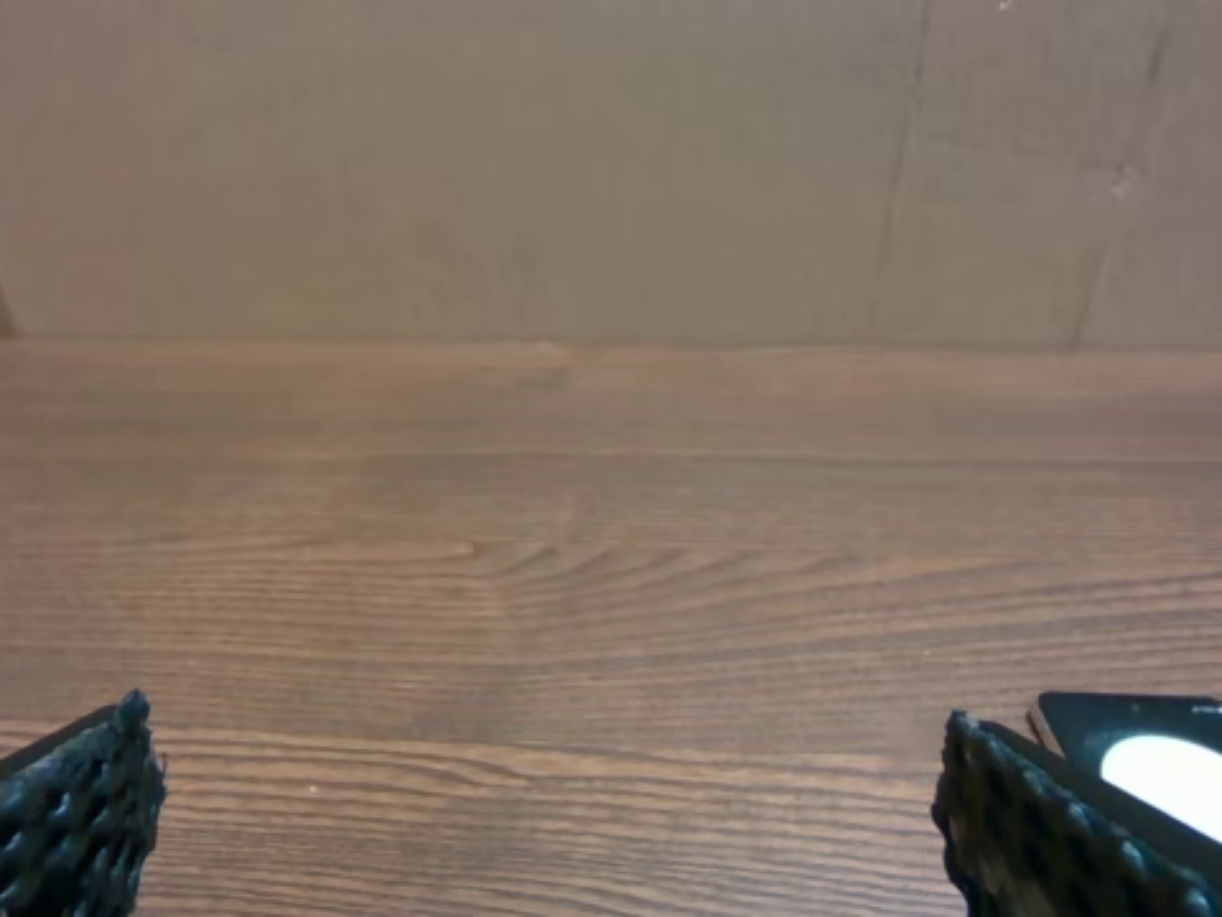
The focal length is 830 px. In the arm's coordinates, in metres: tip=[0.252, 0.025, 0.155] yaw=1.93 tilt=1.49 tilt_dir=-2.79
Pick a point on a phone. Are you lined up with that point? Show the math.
Phone: pixel (1174, 750)
Where the gripper would land, going straight down: below the picture
Gap right in the picture ≈ 0.217 m
Gap up in the picture ≈ 0.131 m
Picture right, in the arm's axes = (cos(yaw), sin(yaw)) = (cos(1.93), sin(1.93)) = (-0.352, 0.936)
Picture up, in the arm's axes = (-sin(yaw), cos(yaw)) = (-0.936, -0.352)
Move = gap right * picture right + gap up * picture up = 0.217 * (-0.352, 0.936) + 0.131 * (-0.936, -0.352) = (-0.199, 0.157) m
Goal = tip + move = (0.252, 0.025) + (-0.199, 0.157) = (0.053, 0.182) m
Distance to move = sqrt((-0.199)^2 + 0.157^2) = 0.253 m
Lined up (within 0.02 m)? 0.253 >= 0.02, so no
